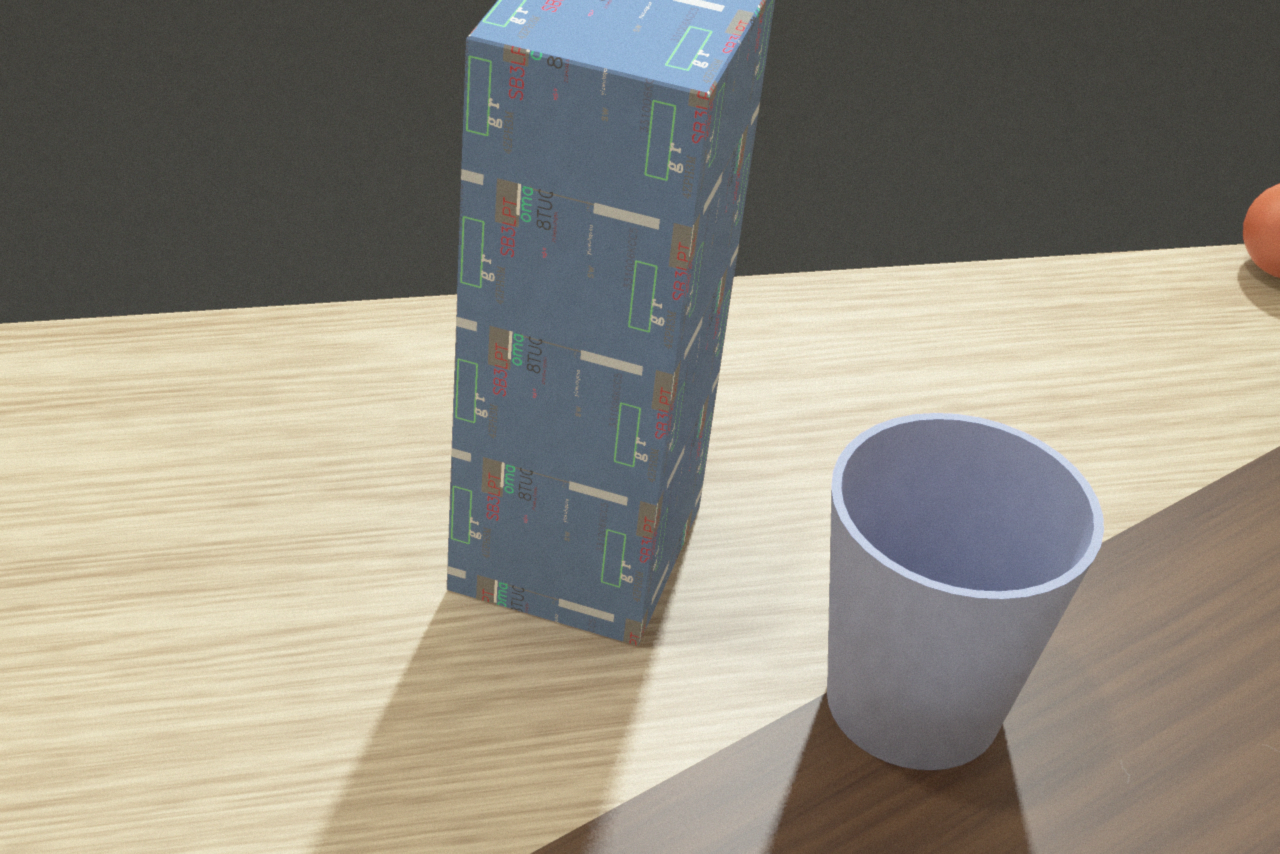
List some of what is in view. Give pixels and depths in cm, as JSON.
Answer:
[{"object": "cup", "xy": [955, 528], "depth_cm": 64.1}]

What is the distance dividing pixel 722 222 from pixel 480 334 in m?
0.08

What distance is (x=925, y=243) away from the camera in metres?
2.38

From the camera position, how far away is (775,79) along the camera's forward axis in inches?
104.64

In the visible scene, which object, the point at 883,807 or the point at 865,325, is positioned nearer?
the point at 883,807

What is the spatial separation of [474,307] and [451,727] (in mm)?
137

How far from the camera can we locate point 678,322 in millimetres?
569

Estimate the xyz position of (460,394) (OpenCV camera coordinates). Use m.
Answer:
(-0.056, -0.010, 0.612)

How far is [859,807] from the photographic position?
0.61m

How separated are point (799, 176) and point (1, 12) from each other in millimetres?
1092

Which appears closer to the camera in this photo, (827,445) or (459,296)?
(459,296)

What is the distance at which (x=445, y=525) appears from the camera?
0.69 meters

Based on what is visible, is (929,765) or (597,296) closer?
(597,296)

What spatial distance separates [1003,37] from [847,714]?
232.3 cm

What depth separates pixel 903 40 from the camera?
2.77m

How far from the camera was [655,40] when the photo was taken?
53.9cm

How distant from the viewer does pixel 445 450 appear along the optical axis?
725 millimetres

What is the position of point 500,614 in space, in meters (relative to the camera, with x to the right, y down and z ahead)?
(-0.047, 0.064, 0.663)
